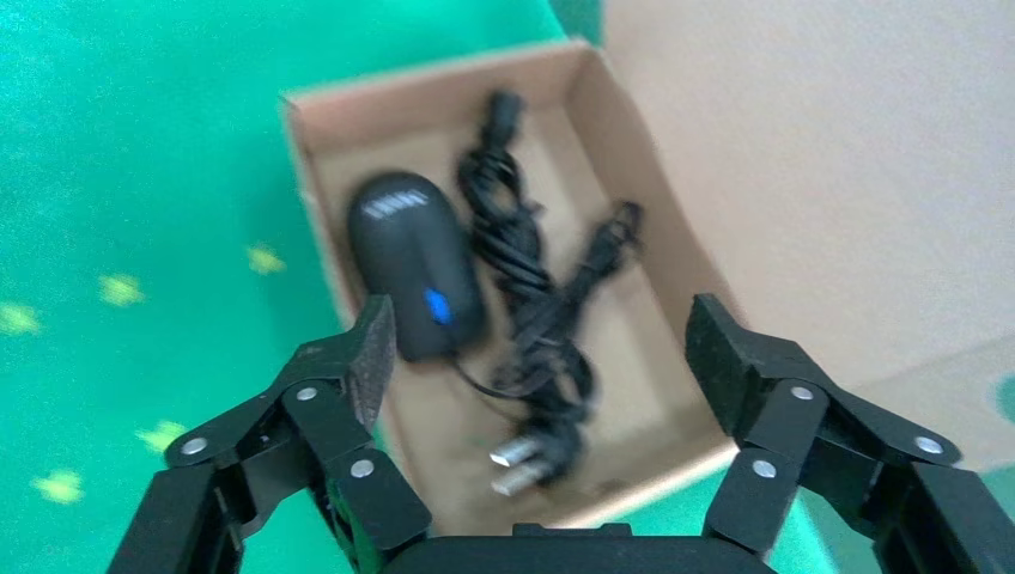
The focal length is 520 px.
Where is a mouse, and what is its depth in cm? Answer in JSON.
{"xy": [407, 232], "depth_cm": 28.4}
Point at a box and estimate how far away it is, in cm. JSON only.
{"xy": [375, 124], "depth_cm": 32.3}
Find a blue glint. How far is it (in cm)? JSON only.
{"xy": [435, 299], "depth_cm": 28.4}
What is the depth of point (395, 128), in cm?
33.2
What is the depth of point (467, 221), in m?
0.322
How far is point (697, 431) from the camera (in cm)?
32.3
